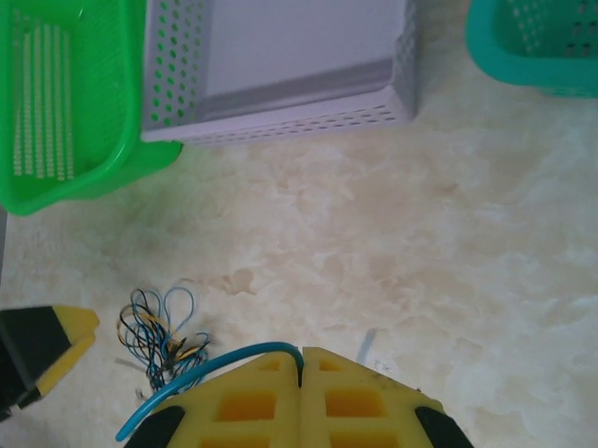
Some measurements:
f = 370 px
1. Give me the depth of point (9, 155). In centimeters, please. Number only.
46.0
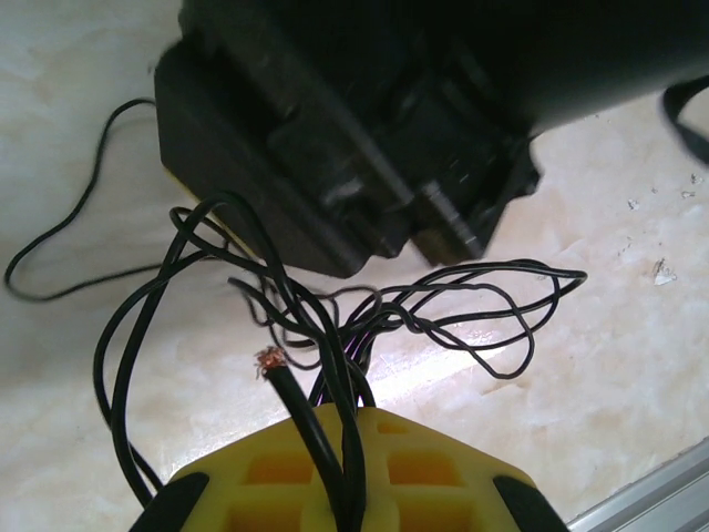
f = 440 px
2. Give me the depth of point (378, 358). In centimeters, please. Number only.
18.7
